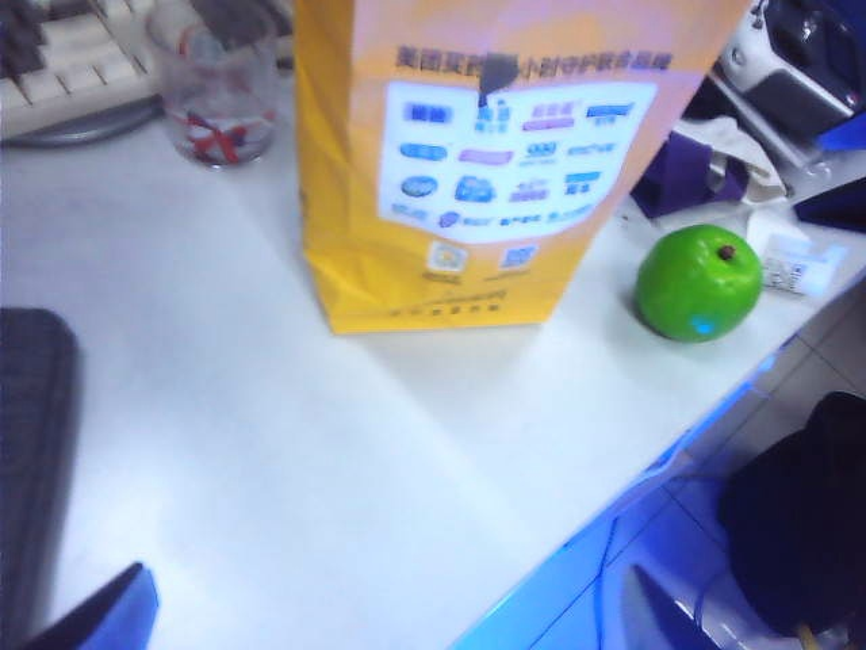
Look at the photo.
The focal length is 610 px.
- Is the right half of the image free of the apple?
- no
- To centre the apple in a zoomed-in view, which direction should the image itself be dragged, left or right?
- left
